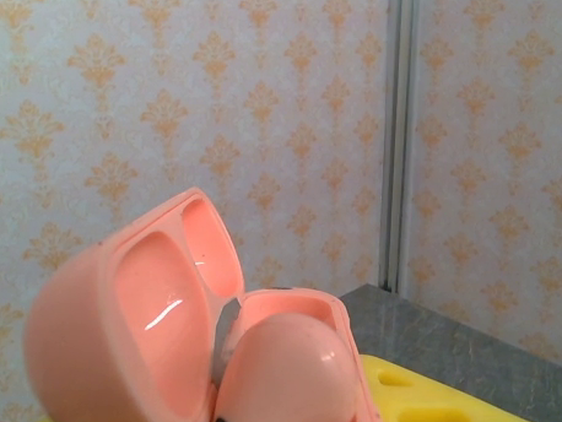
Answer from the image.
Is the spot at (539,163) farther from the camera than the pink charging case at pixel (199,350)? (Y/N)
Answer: Y
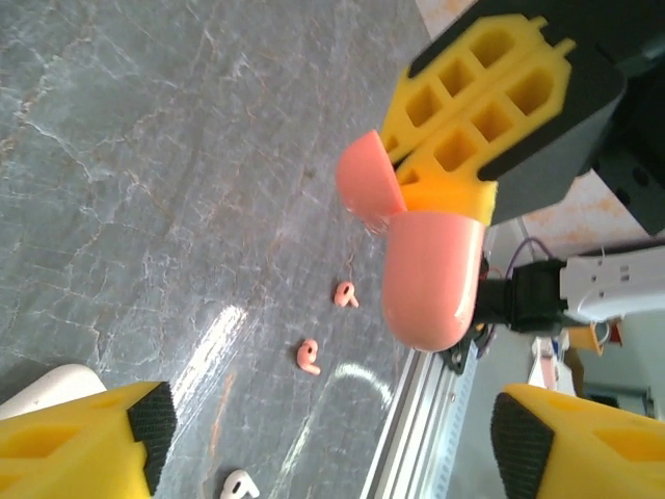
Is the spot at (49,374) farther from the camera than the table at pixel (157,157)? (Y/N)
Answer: N
